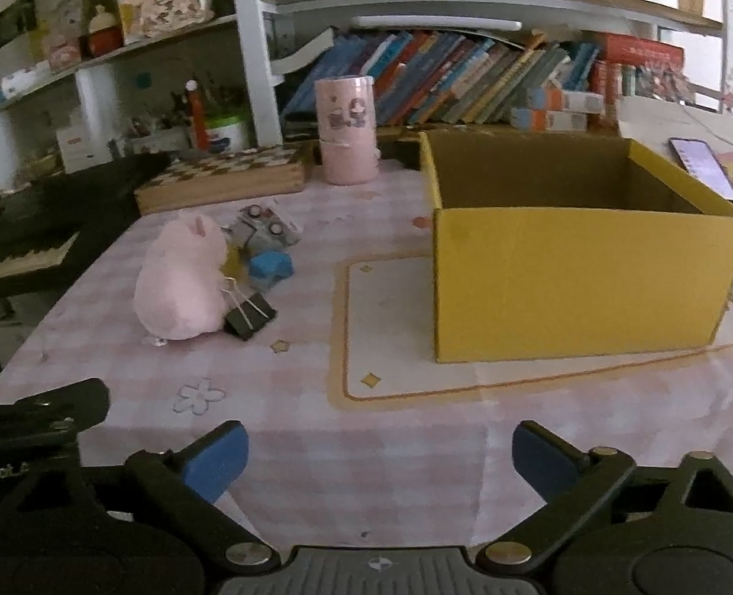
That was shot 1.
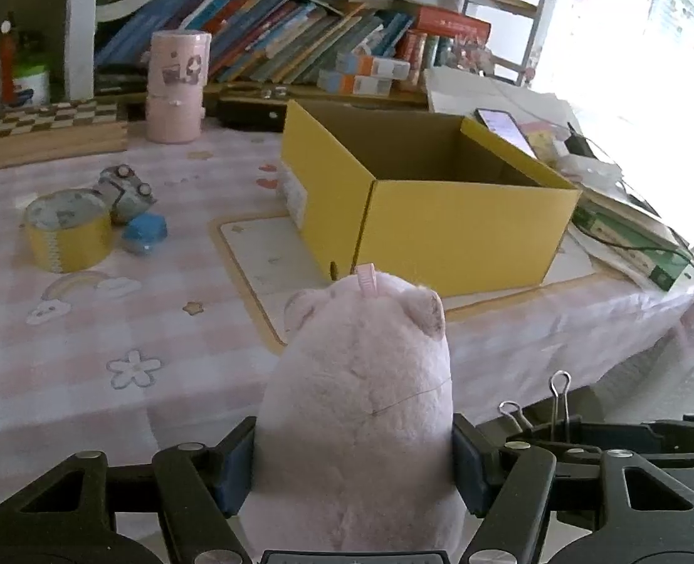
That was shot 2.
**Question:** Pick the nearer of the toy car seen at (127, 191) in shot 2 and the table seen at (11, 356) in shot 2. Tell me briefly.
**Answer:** Should be the table.

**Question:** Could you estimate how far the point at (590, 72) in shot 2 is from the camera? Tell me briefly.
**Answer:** 146.8 cm.

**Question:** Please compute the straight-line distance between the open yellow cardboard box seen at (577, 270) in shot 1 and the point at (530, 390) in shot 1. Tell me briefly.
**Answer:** Approximately 8.7 cm.

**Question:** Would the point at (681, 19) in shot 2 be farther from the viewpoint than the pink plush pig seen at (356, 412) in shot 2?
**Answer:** Yes

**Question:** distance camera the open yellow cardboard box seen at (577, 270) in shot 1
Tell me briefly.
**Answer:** It's roughly 26.0 cm from the lens.

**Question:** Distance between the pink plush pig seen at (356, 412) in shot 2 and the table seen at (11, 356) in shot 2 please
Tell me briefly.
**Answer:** Looks like 30.0 cm.

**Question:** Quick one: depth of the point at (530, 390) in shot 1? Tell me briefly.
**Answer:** I'd say 28.2 cm.

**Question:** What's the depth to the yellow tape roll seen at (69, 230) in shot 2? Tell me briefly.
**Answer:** Somewhere near 34.8 cm.

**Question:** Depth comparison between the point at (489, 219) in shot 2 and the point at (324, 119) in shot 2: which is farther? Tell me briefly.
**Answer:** The point at (324, 119) in shot 2 is further.

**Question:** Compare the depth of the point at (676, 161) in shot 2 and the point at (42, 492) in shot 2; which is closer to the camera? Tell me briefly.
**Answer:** Pretty sure it's the point at (42, 492) in shot 2.

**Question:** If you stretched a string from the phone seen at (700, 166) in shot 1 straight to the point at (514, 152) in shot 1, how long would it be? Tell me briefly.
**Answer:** It comes to 36.8 cm.

